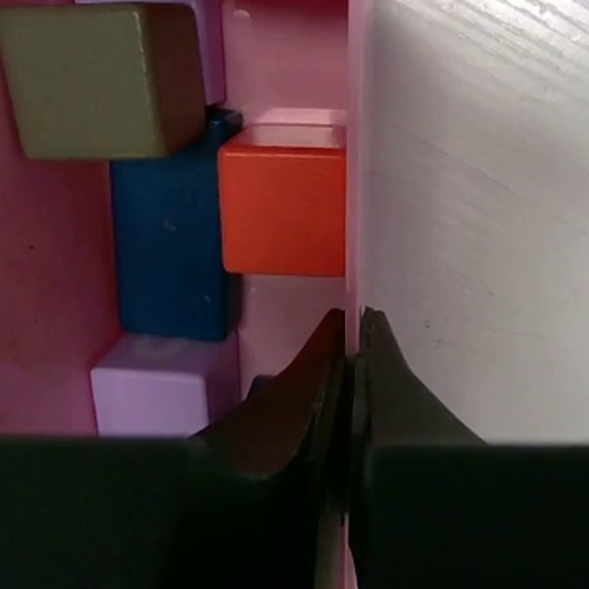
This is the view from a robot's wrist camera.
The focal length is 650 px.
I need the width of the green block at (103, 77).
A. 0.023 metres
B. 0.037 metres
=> B
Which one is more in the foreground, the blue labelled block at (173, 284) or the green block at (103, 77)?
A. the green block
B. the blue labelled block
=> A
